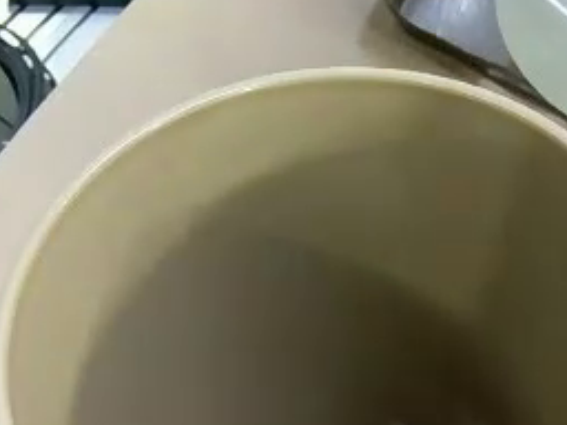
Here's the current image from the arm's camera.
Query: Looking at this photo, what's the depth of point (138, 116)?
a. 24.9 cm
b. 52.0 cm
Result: b.
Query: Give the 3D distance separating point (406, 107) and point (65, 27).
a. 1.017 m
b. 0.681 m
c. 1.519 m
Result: b.
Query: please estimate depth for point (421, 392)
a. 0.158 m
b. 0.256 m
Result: a.
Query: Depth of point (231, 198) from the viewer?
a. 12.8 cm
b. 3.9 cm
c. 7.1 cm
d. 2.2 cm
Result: a.
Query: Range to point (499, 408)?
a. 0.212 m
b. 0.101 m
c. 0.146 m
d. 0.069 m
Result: c.
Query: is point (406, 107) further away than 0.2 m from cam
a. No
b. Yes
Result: a.
